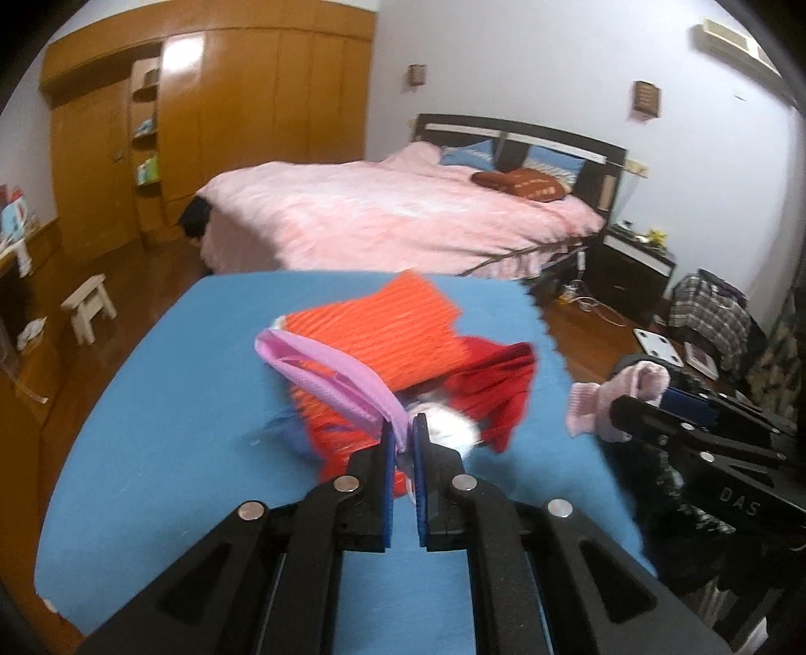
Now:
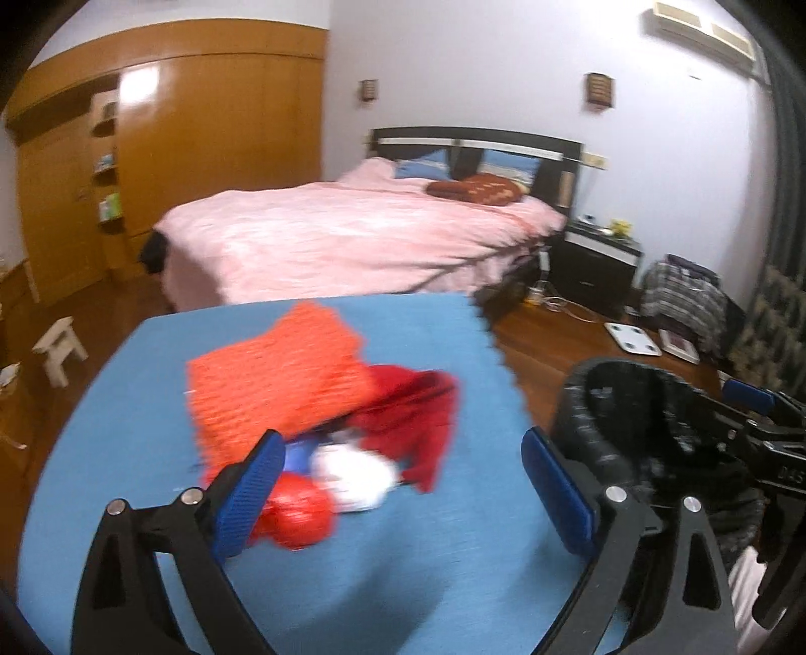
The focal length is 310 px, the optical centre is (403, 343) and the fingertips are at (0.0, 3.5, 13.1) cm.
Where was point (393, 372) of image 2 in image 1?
[481, 342]
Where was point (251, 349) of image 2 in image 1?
[362, 305]
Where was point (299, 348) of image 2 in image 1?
[409, 311]
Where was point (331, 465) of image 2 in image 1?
[430, 420]
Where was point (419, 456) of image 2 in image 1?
[498, 419]
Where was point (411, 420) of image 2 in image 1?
[495, 387]
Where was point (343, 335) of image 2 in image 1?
[445, 304]
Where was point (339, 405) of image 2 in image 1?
[437, 367]
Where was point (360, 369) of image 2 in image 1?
[456, 336]
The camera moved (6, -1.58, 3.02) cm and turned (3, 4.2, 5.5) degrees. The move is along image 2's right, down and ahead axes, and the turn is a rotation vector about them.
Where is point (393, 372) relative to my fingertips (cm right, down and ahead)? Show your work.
In image 1: (481, 342)
Lens distortion: small
Corrected for the turn = (481, 342) rotated by (-3, -4.2, -5.5) degrees = (458, 352)
Shift in x = 458 - 393 = 65 px
Pixels from centre = 458 - 403 = 55 px
Depth = (focal length · move right - pixels from centre · move ahead) / shift = (310 · 6 - 55 · 3.02) / 65 = (1860 - 166.1) / 65 = 1693.9 / 65 = 26.1 cm
Right of the camera = (x - centre x) · depth / focal length = (393 - 403) · 26.1 / 310 = -0.8 cm
Down from the camera = (y - centre y) · depth / focal length = (372 - 343) · 26.1 / 310 = 2.4 cm
Offset = (right, down, depth) - fingertips = (-0.8, 2.4, 26.1) - (0.0, 3.5, 13.1) = (-0.8, -1.1, 13.0) cm
Between the fingers? no
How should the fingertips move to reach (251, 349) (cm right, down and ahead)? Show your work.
In image 1: (362, 305)
Lens distortion: too large to triangulate
Depth by eye ≈ 21.5 cm
Right of the camera ≈ -11.5 cm
Down from the camera ≈ 0.5 cm
Offset = (right, down, depth) - fingertips = (-11.5, 0.5, 21.5) - (0.0, 3.5, 13.1) = (-11.5, -3.0, 8.4) cm
Between the fingers? no
